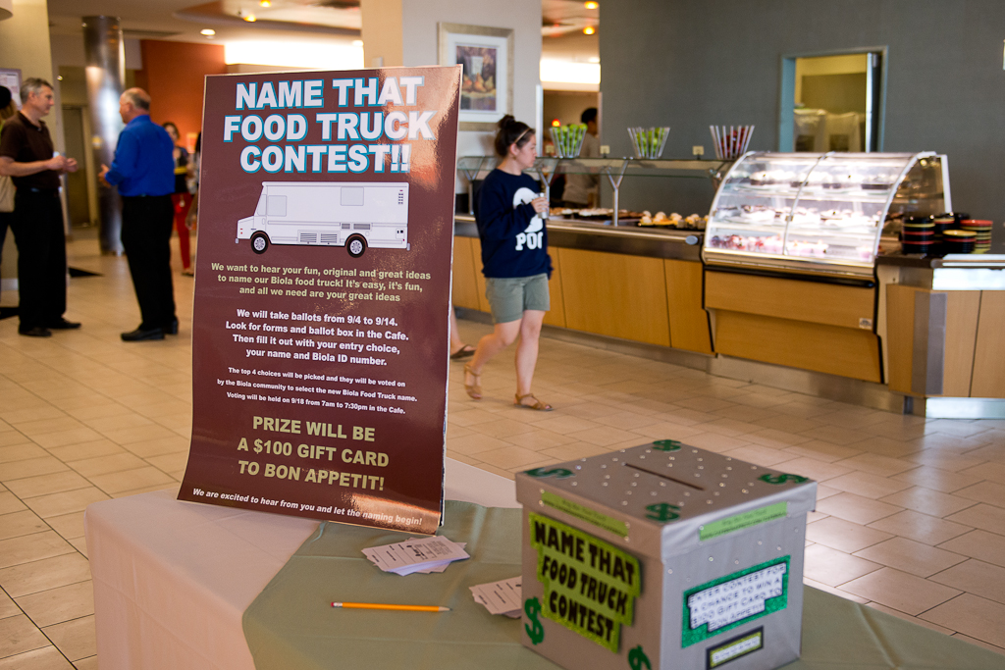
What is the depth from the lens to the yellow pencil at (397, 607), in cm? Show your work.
Edge pixels: (330, 604), (449, 609)
True size across the view ≈ 20.4 cm
Size in pixels = √((449 - 330)² + (609 - 604)²) = 119 px
Focal length ≈ 900 px
Distance = focal length × true size / size in pixels = 900 × 20.4 / 119 = 154.3 cm
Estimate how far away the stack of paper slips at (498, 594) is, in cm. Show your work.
Edge pixels: (469, 588), (521, 588)
True size across the view ≈ 8.9 cm
Size in pixels = 521 - 469 = 52 px
Distance = focal length × true size / size in pixels = 900 × 8.9 / 52 = 154.0 cm
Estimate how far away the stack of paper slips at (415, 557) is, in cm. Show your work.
Edge pixels: (364, 554), (465, 543)
True size across the view ≈ 19.7 cm
Size in pixels = √((465 - 364)² + (554 - 543)²) = 102 px
Distance = focal length × true size / size in pixels = 900 × 19.7 / 102 = 173.8 cm
